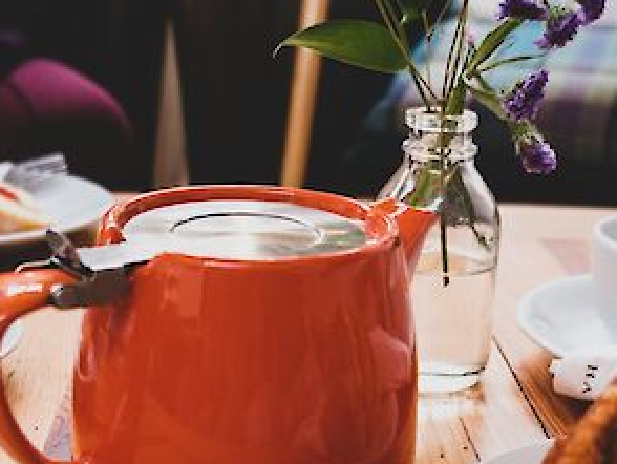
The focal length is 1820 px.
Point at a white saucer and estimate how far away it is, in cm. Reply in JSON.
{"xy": [565, 315], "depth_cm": 77.7}
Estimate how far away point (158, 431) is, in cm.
55.3
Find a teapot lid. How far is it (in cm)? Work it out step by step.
Position in the image: (246, 229)
Edges: (124, 225), (366, 234)
Span in the image = √((366 − 124)² + (234 − 225)²) = 242 px
Actual span ≈ 7.7 cm
Distance from the camera = focal length × actual span ÷ span in the image = 1820 × 7.7 ÷ 242 = 57.9 cm
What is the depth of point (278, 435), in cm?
55.1
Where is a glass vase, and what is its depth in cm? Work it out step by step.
Position in the image: (450, 248)
Edges: (437, 112), (458, 391)
Span in the image = √((458 − 437)² + (391 − 112)²) = 280 px
Actual span ≈ 11.0 cm
Distance from the camera = focal length × actual span ÷ span in the image = 1820 × 11.0 ÷ 280 = 71.5 cm
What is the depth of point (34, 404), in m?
0.67
